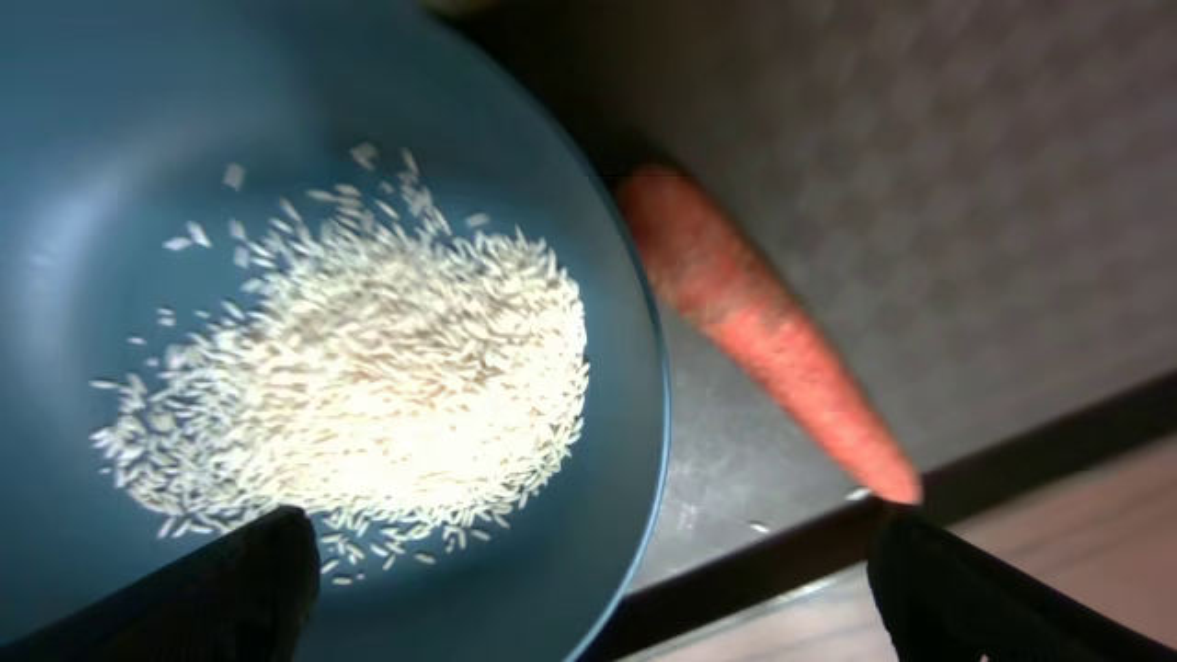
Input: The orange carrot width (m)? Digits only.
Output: 0.023
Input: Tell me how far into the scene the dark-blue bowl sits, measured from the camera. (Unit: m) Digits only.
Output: 0.149
